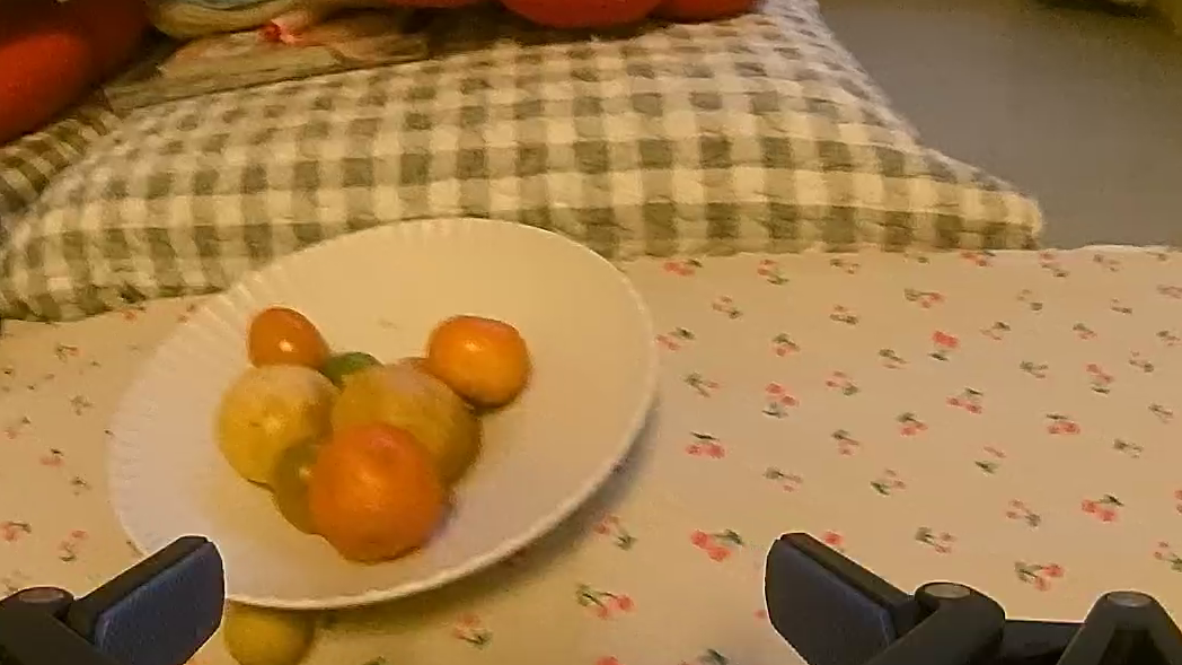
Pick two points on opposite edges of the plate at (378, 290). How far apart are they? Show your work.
Physical size ≈ 20.7 cm
Edge pixels: (113, 500), (651, 327)
Size in the image = √((651 - 113)² + (500 - 327)²) = 565 px
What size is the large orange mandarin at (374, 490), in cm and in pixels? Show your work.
Physical size ≈ 4.1 cm
Edge pixels: (357, 426), (393, 558)
Size in the image = √((393 - 357)² + (558 - 426)²) = 137 px
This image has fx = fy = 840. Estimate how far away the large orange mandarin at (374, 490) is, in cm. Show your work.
Distance from the camera = focal length · physical size / size in the image = 840 · 4.1 / 137 = 25.1 cm
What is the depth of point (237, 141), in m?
0.459
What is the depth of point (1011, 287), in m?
0.350
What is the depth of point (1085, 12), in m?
1.687
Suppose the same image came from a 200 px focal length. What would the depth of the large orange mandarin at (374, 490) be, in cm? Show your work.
Distance from the camera = focal length · physical size / size in the image = 200 · 4.1 / 137 = 6.0 cm
